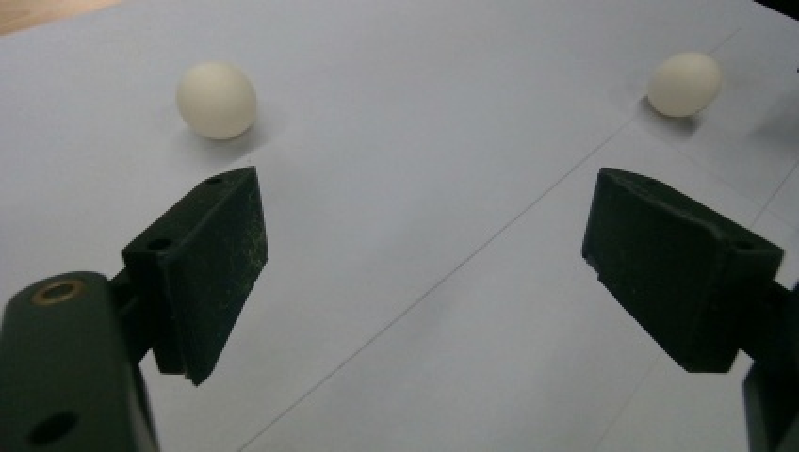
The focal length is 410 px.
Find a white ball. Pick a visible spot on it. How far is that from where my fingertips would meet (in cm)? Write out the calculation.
Where the fingertips would meet: pixel (417, 208), depth ≈ 10.8 cm
White ball: pixel (217, 102), depth ≈ 20.4 cm
Ahead = object depth - fingertip depth = 20.4 - 10.8 = 9.6 cm
Right of the fingertips ≈ -9.6 cm
Down from the fingertips ≈ -5.8 cm
Straight-line distance = √(ahead² + right² + down²) = √(9.6² + (-9.6)² + (-5.8)²) = 14.8 cm
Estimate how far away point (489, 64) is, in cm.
29.1
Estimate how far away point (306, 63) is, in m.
0.271
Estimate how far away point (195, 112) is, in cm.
20.5
